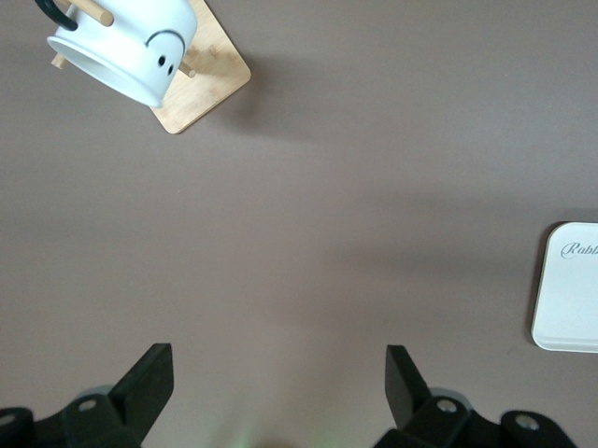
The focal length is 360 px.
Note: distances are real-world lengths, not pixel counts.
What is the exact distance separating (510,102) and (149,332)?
0.708 m

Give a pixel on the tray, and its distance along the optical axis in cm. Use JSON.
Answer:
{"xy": [568, 290], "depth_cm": 58.8}

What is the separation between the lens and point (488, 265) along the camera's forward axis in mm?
591

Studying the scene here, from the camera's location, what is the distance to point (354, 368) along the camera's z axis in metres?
0.641

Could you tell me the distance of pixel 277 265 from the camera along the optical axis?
2.003 feet

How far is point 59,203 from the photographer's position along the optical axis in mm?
609

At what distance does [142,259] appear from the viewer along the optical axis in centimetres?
62.1

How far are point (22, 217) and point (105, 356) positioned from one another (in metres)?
0.284

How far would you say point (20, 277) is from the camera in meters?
0.641

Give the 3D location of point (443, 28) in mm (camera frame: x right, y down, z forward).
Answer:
(206, -292, 524)

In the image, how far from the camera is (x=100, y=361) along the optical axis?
0.666 meters

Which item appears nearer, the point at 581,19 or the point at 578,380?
the point at 581,19

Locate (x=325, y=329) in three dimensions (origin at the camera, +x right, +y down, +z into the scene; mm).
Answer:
(41, 176, 629)

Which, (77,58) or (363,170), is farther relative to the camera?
(363,170)

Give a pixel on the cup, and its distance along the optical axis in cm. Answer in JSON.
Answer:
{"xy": [126, 47], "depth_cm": 27.0}

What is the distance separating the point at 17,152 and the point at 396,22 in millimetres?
640

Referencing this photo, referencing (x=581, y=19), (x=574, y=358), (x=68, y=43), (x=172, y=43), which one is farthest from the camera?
(x=574, y=358)

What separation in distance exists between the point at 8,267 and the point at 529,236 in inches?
35.07

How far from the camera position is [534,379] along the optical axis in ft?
2.061
